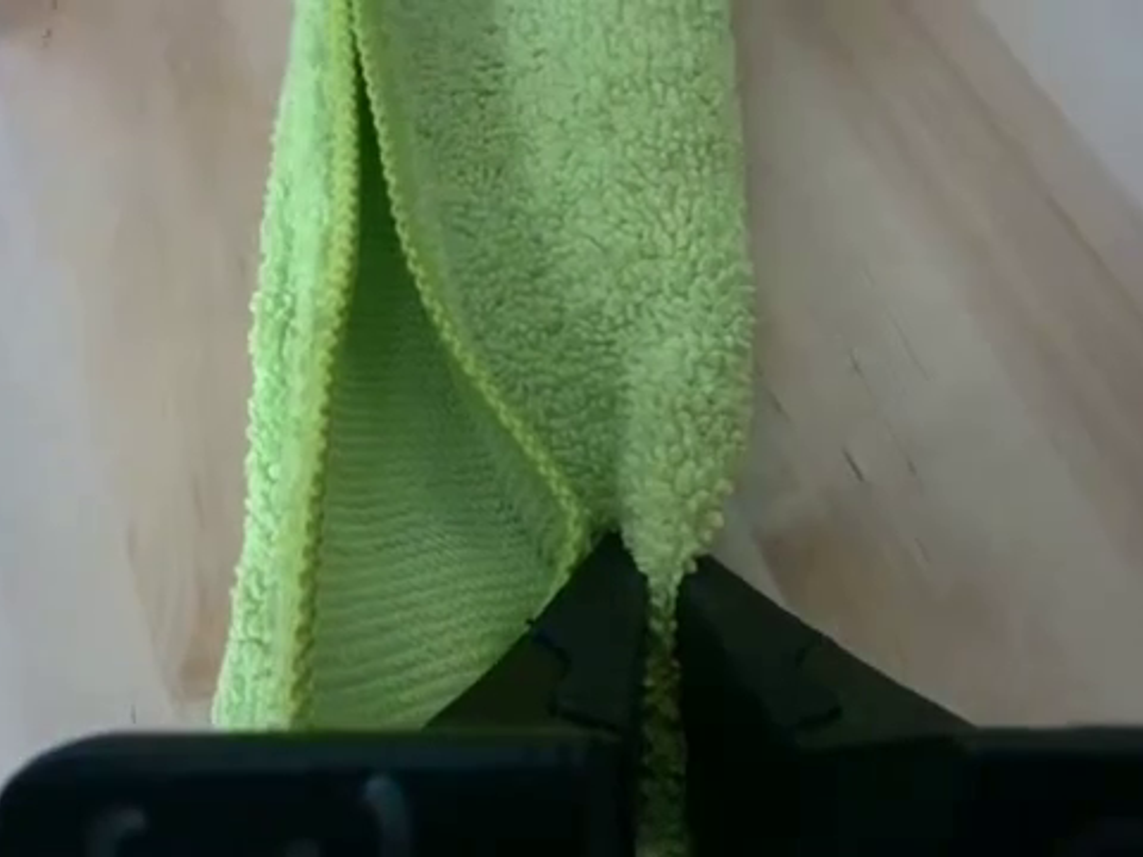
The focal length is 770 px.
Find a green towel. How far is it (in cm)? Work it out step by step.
Position in the image: (501, 346)
Edge pixels: (256, 374), (744, 420)
Span in the image = √((744 − 256)² + (420 − 374)²) = 490 px
Real span ≈ 7.0 cm
Distance = focal length × real span ÷ span in the image = 770 × 7.0 ÷ 490 = 11.0 cm
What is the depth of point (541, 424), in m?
0.110
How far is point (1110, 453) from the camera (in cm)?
10.5
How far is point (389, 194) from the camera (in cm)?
11.2
